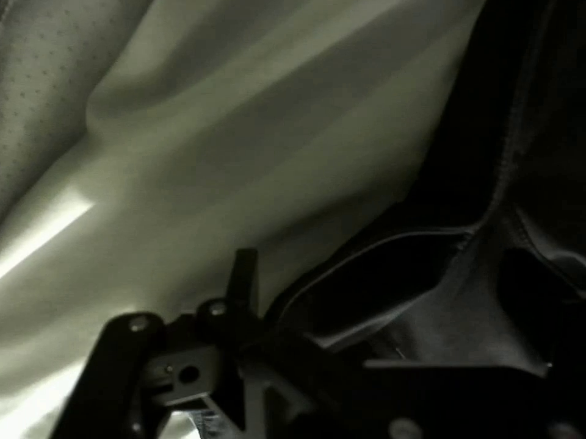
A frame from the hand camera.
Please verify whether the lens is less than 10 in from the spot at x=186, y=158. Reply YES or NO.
YES.
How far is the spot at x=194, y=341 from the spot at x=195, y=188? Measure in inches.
2.7 in.
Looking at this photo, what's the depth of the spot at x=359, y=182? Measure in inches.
6.6 in.
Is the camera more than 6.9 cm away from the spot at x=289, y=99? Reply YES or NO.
YES.
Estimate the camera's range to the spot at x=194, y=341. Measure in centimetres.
11.1 cm.
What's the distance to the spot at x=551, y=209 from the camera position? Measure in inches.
6.7 in.
